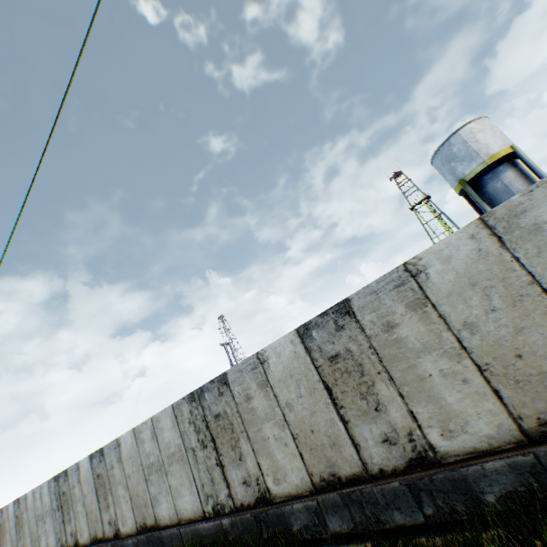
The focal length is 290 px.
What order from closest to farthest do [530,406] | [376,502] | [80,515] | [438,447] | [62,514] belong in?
[530,406] → [438,447] → [376,502] → [80,515] → [62,514]

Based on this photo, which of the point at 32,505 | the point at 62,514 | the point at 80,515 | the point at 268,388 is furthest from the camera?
the point at 32,505

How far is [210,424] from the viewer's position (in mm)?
7357

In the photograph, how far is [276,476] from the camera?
20.1ft

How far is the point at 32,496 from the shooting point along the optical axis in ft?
47.4

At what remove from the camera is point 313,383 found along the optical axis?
5.75 metres

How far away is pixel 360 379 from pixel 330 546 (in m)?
3.22

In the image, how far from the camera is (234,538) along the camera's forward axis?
6.65m

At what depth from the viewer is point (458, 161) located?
64.9 ft

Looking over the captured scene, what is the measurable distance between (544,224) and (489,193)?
18.9 metres

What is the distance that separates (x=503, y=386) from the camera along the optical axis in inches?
161

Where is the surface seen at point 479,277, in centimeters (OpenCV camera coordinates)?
(304, 7, 431)

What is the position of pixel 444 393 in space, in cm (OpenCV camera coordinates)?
(264, 186, 447)

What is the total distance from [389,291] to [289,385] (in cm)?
286

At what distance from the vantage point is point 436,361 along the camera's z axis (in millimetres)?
4561

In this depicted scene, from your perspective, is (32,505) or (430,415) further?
(32,505)

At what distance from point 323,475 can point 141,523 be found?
7276 millimetres

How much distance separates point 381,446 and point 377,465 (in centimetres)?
35

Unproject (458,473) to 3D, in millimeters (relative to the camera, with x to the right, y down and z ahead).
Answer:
(2734, 2978, 4284)

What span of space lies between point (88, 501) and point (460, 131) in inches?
1111

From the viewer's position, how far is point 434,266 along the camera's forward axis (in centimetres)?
465

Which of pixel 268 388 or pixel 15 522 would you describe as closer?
pixel 268 388

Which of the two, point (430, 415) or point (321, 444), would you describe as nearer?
point (430, 415)
